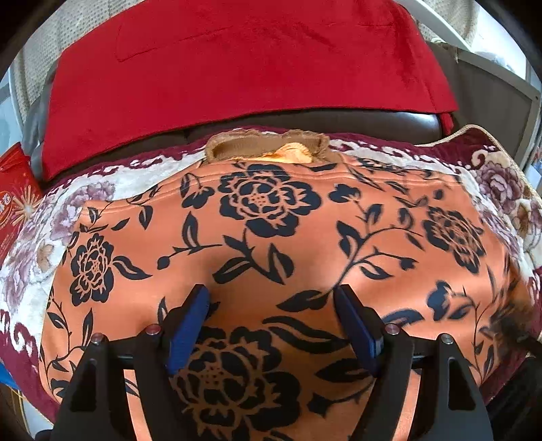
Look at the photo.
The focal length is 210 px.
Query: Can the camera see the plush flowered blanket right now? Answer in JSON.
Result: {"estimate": true}
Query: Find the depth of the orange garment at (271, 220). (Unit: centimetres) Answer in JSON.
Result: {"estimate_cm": 14.8}
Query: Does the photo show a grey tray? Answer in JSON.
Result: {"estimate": false}
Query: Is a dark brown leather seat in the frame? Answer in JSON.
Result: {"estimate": true}
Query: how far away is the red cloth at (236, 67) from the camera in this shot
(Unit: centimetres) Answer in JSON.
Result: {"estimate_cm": 33.8}
